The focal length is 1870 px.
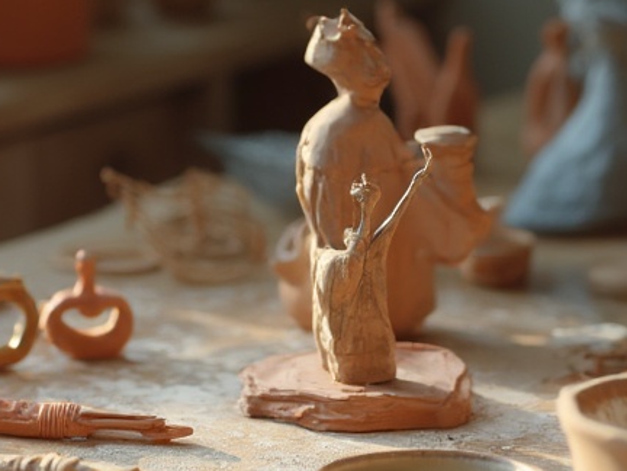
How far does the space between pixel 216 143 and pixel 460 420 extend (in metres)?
1.21

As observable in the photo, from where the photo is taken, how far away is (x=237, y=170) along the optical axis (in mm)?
3109

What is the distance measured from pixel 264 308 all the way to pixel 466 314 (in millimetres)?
271

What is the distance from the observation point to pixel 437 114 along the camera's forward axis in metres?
3.12

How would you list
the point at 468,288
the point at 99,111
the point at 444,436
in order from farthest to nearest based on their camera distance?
1. the point at 99,111
2. the point at 468,288
3. the point at 444,436

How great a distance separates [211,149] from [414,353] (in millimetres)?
1089

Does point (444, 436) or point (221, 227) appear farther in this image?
point (221, 227)

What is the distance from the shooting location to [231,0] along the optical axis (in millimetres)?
4469

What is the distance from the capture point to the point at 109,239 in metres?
2.82

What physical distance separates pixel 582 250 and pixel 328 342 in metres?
0.83

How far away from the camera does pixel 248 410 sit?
2078 millimetres

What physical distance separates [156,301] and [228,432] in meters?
0.54

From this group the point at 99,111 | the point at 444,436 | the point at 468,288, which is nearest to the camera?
the point at 444,436

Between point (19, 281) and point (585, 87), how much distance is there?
1106 mm

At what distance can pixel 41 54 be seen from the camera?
375 cm

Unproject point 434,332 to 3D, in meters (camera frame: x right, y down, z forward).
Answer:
(0.16, 0.12, 2.41)

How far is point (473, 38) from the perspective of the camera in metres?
4.84

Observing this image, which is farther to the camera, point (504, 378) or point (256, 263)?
point (256, 263)

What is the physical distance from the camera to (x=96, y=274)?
104 inches

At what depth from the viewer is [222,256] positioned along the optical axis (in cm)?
272

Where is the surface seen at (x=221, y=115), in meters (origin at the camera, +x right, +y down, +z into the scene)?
(-0.21, -0.27, 4.20)

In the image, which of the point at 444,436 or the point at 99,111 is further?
the point at 99,111

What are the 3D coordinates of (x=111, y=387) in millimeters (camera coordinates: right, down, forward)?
(-238, 178, 2199)
